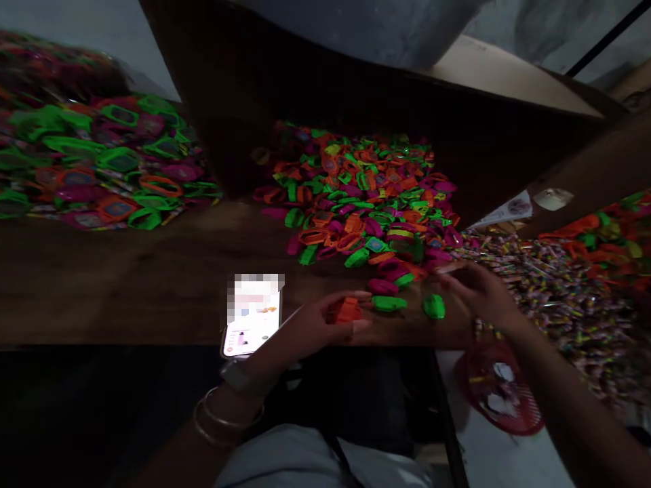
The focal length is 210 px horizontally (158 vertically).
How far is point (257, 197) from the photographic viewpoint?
1.650 ft

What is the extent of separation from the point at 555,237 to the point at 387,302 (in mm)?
547

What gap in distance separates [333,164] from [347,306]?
0.454 meters

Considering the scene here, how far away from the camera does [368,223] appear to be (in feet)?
1.501

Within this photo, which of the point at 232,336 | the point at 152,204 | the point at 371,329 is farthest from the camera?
the point at 152,204

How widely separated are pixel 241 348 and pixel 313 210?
1.131ft

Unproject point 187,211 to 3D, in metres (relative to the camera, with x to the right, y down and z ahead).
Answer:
(-0.274, -0.088, 0.482)

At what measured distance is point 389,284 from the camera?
1.239 ft

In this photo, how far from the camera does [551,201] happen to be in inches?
17.16

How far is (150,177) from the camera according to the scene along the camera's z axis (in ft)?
1.284

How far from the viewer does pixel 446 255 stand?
456mm

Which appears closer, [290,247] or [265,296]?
[265,296]

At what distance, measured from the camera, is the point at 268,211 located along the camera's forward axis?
485mm

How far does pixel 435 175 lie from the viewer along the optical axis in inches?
22.71

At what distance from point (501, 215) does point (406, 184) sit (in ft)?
0.884

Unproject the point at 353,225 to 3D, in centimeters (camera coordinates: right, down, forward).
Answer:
(5.7, -4.8, 42.2)

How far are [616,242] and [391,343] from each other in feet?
2.213

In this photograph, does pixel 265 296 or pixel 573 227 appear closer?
pixel 265 296

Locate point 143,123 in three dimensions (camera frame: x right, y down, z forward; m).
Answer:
(-0.341, -0.305, 0.467)

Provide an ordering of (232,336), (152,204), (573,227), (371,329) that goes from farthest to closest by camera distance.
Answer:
(573,227), (152,204), (371,329), (232,336)

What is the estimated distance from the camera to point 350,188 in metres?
0.567

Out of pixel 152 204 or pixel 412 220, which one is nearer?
pixel 152 204

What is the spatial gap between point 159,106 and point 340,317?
2.110ft
